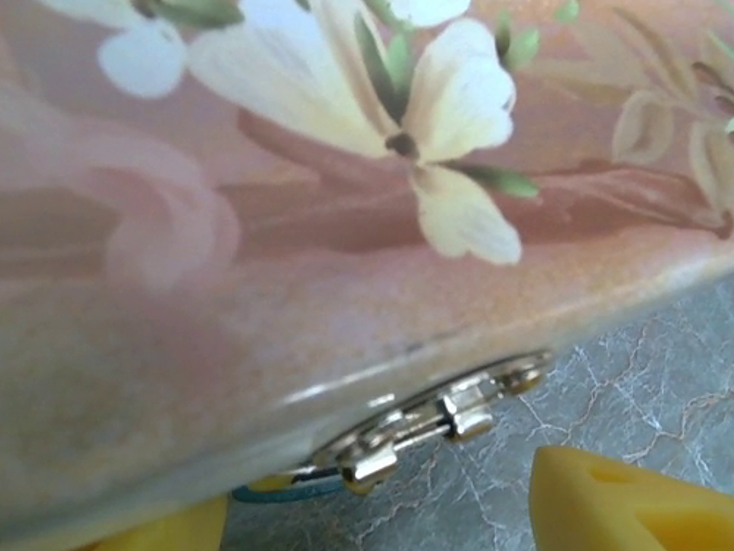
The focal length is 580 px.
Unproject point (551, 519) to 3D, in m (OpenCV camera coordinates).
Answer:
(0.027, 0.036, 0.085)

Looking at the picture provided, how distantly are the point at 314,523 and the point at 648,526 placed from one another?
64mm

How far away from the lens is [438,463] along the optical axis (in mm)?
128

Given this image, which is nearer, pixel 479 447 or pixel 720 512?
pixel 720 512

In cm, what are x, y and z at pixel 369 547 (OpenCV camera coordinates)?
(0.0, 5.4, 11.6)

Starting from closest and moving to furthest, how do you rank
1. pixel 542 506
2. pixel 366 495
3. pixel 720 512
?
pixel 720 512
pixel 542 506
pixel 366 495

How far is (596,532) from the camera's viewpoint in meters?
0.069

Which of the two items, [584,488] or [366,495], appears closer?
[584,488]

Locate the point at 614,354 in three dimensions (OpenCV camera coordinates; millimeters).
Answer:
(69, 22, 160)

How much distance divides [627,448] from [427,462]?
0.060m

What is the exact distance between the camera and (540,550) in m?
0.091

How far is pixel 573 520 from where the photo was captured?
0.077 metres

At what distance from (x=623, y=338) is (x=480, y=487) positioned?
0.212ft

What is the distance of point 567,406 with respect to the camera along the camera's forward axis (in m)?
0.147

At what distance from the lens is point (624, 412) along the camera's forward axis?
0.508ft

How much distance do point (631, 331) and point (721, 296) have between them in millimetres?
47

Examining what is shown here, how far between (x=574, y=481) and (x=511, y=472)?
0.197 feet

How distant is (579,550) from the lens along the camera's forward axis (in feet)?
0.247

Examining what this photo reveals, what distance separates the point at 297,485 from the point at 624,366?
0.098m

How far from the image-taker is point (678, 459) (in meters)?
0.157

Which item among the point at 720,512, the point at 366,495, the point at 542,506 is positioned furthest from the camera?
the point at 366,495

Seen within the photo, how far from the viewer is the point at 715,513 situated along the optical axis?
0.070 m
